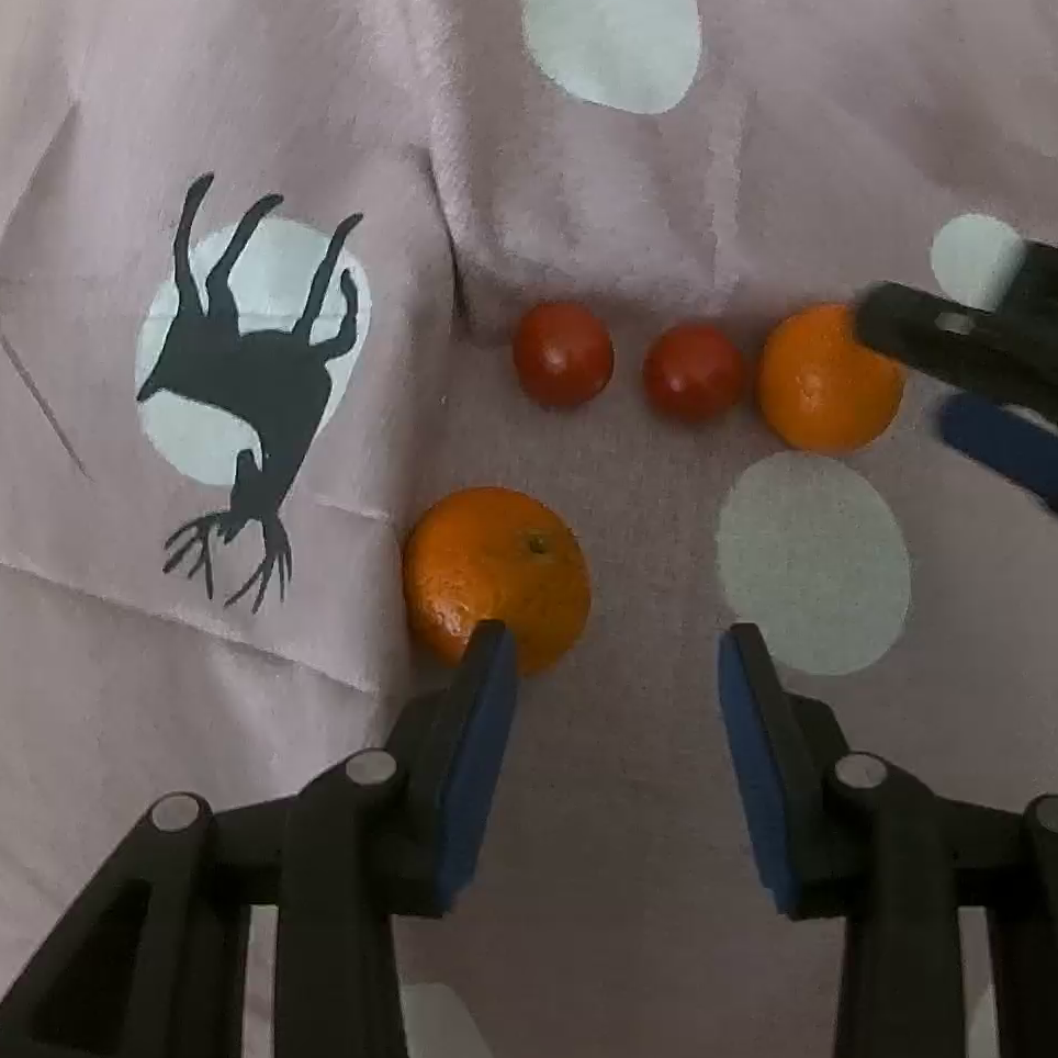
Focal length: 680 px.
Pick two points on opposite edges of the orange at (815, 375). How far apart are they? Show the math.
Real span ≈ 4.4 cm
Edge pixels: (772, 328), (874, 440)
Span in pixels = sqrt((874 - 772)^2 + (440 - 328)^2) = 151 px
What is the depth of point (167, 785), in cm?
11.2
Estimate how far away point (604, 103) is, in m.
0.178
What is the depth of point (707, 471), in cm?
19.3
